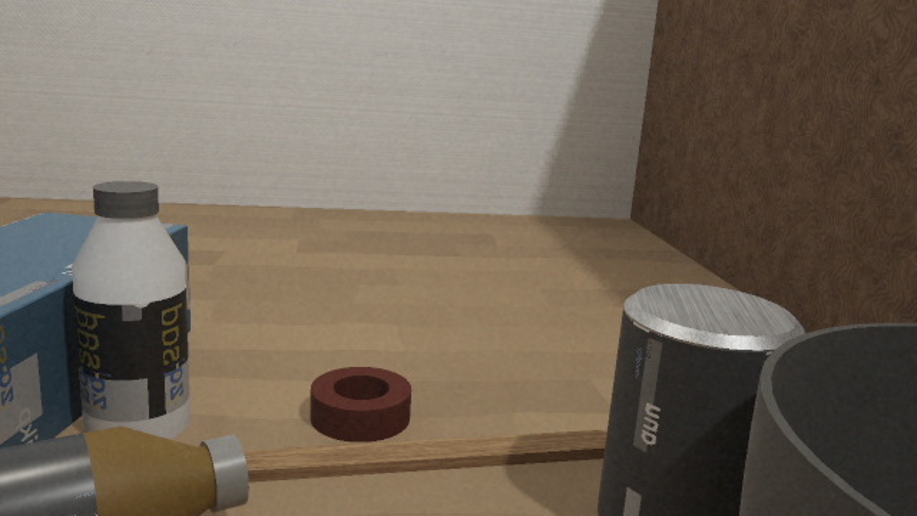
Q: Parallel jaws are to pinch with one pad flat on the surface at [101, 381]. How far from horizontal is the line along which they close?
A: 0 deg.
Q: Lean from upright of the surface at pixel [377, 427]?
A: 0 deg.
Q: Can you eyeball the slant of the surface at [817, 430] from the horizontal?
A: 87 deg.
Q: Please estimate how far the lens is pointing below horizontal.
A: 16 deg.
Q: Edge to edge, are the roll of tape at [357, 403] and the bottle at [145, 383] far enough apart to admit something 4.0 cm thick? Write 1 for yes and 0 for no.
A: 1
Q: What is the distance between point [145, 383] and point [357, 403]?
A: 10.9 cm.
